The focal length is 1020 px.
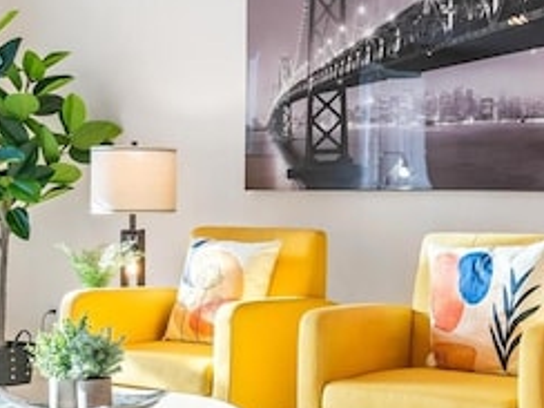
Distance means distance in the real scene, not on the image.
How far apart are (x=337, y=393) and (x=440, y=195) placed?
3.96 ft

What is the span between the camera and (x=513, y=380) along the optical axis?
2.86 metres

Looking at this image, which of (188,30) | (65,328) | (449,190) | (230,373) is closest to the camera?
(65,328)

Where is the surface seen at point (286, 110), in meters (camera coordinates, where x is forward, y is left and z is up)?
(4.17, -0.06, 0.38)

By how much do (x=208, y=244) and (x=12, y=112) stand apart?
124 centimetres

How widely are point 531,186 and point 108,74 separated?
7.07 ft

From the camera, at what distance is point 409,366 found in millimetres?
3271

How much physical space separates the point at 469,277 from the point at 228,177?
1.56m

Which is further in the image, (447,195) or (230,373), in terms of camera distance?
(447,195)

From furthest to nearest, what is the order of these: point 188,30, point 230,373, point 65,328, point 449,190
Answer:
point 188,30 → point 449,190 → point 230,373 → point 65,328

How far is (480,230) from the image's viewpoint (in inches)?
146

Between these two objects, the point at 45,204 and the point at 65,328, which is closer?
the point at 65,328

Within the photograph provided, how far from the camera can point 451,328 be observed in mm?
3059

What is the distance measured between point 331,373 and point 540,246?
0.74 meters

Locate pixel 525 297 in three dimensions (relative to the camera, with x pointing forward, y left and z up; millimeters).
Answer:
(2963, -740, -273)

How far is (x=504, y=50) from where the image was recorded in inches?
142

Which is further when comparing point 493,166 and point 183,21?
point 183,21

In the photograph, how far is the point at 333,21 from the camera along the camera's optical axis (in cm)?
405

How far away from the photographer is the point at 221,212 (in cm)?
441

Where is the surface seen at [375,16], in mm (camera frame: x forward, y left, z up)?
(3938, -403, 726)

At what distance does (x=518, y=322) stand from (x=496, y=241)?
325mm

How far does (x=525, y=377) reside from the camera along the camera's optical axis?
2.52m

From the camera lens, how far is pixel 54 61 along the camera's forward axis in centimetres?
463
